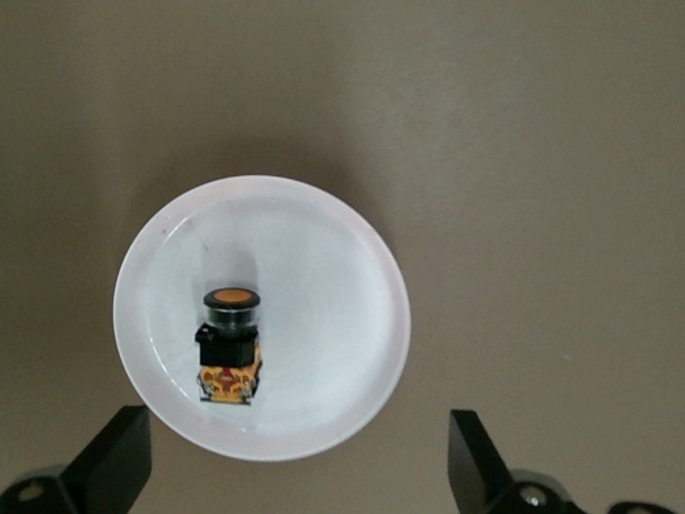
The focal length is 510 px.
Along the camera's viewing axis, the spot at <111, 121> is 31 cm out.
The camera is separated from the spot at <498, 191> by 32 cm.
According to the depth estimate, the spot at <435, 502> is 36 cm from the camera.
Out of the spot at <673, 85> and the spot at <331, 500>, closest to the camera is the spot at <673, 85>.
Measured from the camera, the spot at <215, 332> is 31 cm away.
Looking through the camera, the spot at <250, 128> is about 31 cm away.
